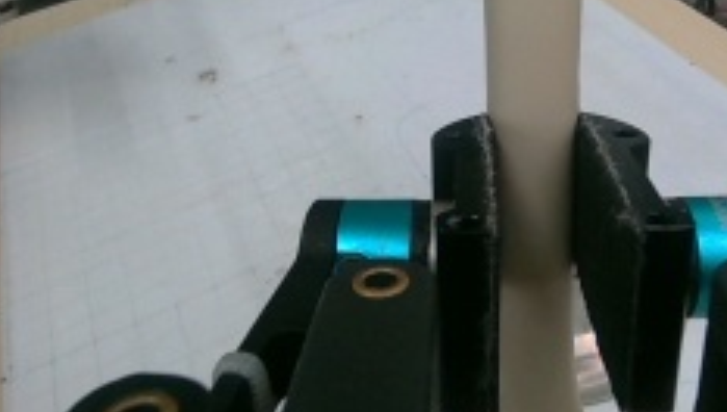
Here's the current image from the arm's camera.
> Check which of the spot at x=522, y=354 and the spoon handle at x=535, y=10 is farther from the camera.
The spot at x=522, y=354.
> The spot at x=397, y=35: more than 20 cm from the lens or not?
Yes.
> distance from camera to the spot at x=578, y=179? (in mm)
104 mm.
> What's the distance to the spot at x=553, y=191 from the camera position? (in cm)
10 cm.
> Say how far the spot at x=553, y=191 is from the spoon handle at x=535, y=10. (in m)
0.03 m.
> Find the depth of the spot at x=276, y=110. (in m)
0.54 m.
